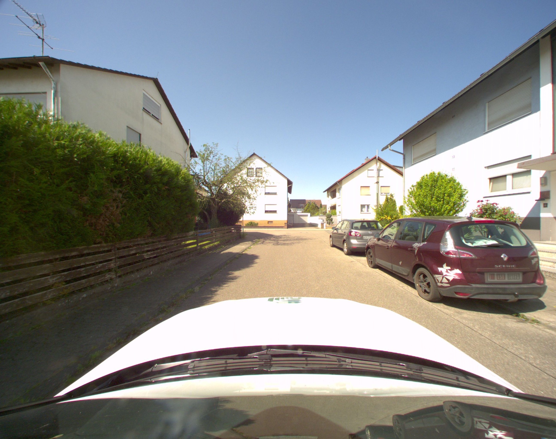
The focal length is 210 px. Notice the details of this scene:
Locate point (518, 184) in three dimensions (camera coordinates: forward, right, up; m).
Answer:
(8.11, 9.22, 1.32)

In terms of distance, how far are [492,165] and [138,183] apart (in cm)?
1328

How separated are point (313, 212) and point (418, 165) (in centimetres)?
3601

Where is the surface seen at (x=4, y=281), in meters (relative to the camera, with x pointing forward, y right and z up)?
(2.77, -3.70, -0.83)

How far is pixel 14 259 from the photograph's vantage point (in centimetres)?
289

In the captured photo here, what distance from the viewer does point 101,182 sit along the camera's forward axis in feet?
12.3

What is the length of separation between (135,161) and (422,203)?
32.0ft

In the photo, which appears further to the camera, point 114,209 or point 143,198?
point 143,198

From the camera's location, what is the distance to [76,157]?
11.2 ft

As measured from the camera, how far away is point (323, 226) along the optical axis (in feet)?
97.9

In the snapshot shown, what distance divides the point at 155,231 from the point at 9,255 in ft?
10.3

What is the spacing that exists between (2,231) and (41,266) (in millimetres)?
1345

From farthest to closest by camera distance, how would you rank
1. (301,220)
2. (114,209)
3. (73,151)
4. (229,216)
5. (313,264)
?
(301,220) > (229,216) > (313,264) > (114,209) > (73,151)

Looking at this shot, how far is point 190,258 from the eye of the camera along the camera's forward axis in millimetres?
7879

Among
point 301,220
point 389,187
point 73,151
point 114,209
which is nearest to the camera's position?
point 73,151

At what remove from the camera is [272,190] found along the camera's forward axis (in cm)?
3213

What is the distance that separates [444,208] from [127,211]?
10056 mm

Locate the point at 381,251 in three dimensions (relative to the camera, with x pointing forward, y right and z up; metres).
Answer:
(5.84, 2.80, -0.94)

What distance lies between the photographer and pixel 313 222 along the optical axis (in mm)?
43372

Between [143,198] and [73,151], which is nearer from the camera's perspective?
[73,151]

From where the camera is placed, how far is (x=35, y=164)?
9.69ft

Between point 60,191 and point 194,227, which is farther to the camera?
point 194,227

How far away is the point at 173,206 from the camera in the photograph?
6.26 meters
